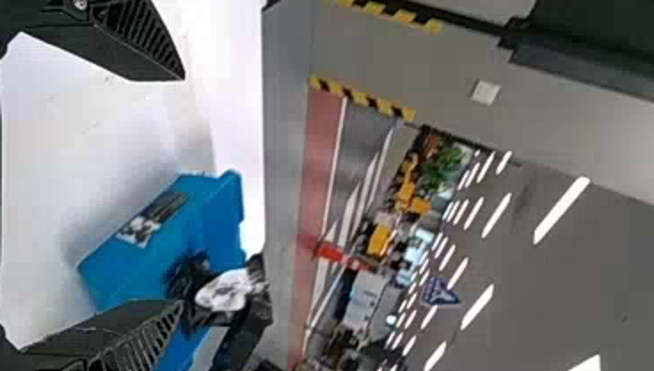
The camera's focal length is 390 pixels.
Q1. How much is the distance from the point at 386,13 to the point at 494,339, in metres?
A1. 4.47

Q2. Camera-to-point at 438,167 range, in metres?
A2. 10.72

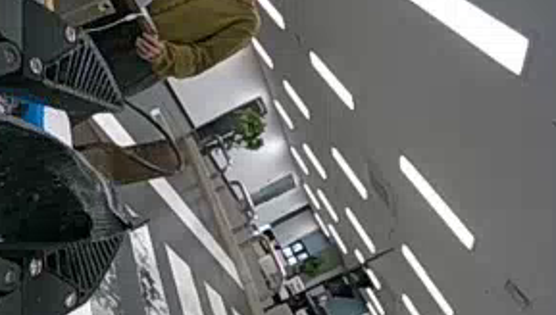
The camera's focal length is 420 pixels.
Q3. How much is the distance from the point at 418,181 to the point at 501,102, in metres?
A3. 2.18

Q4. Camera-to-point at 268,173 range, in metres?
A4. 8.77

